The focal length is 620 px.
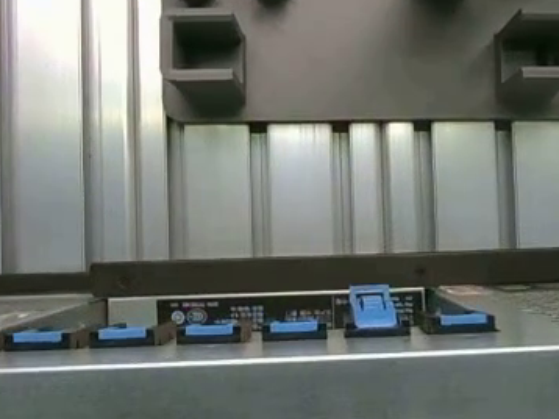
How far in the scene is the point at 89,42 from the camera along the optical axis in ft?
1.019

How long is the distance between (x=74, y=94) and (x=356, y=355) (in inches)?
9.16

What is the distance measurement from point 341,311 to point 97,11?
7.37 inches

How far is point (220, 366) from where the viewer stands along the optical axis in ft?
0.418

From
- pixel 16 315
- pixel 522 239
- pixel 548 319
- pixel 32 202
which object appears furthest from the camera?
pixel 32 202

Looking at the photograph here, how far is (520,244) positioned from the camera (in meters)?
0.287

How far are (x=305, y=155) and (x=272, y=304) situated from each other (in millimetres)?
73

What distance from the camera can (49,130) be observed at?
0.309 metres

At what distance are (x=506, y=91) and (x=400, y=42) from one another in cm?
5.6

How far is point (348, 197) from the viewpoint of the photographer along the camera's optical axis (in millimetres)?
297

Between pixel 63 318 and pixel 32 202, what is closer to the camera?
pixel 63 318

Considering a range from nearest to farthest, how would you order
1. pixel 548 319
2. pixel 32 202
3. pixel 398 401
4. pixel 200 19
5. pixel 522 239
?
pixel 398 401 < pixel 548 319 < pixel 200 19 < pixel 522 239 < pixel 32 202

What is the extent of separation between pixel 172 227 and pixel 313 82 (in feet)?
0.318

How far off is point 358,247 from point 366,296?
5.07 inches

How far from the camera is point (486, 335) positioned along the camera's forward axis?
0.139 meters

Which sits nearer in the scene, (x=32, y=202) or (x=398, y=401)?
(x=398, y=401)

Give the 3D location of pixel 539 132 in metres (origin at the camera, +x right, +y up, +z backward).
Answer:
(0.128, 0.038, -0.291)

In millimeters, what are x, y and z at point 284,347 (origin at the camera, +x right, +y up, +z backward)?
(1, -31, -136)

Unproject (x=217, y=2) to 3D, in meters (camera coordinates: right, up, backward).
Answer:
(-0.029, 0.099, -0.301)

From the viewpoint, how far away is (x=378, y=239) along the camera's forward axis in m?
0.293

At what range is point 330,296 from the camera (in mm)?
277

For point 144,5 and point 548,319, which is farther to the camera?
point 144,5

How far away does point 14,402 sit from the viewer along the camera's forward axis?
0.130 m
